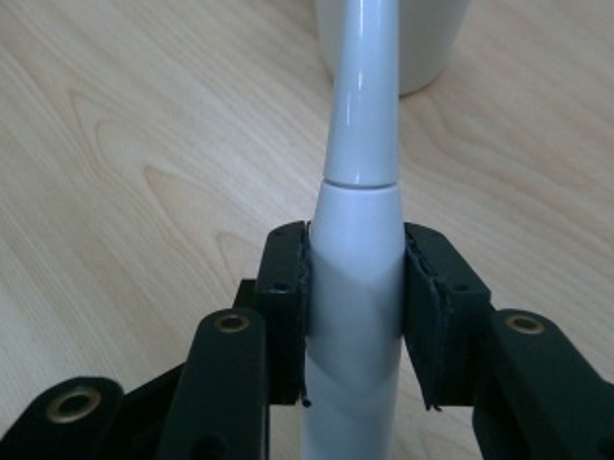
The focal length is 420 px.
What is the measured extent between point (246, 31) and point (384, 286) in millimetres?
207

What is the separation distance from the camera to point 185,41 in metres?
0.244

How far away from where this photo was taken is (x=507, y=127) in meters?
0.209

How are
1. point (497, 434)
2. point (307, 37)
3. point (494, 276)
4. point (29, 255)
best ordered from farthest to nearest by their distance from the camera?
point (307, 37) → point (29, 255) → point (494, 276) → point (497, 434)

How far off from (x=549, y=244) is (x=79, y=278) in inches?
8.75

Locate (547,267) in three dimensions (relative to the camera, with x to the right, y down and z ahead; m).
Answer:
(0.109, 0.017, 0.185)

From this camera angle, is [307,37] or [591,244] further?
[307,37]

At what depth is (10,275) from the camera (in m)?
0.206

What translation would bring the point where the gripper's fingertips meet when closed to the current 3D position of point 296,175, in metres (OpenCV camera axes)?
(-0.016, -0.034, 0.099)

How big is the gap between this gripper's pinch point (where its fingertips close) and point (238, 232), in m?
0.101

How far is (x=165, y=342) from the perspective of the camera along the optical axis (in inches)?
7.46

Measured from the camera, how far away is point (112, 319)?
0.195 m

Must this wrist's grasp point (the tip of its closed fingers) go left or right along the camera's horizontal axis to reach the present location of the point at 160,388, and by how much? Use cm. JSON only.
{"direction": "left", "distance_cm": 3.4}

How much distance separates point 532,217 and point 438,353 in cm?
14.8

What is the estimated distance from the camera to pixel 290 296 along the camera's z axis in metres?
0.074

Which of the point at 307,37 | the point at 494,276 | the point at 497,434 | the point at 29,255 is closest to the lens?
the point at 497,434

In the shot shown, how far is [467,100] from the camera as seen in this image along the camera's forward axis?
21.6cm

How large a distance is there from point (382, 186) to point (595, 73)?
0.202m

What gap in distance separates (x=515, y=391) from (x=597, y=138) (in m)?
0.198

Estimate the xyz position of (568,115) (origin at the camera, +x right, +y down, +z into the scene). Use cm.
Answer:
(13.4, -5.8, 20.8)

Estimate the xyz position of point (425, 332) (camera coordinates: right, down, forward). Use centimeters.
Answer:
(2.3, 2.0, 8.0)

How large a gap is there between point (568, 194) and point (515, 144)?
0.035m

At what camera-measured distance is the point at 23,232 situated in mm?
213

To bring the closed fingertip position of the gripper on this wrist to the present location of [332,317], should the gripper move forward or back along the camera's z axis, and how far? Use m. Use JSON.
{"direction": "back", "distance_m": 0.022}

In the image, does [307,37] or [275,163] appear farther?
[307,37]

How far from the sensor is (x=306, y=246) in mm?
95

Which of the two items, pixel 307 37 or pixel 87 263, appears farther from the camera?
pixel 307 37
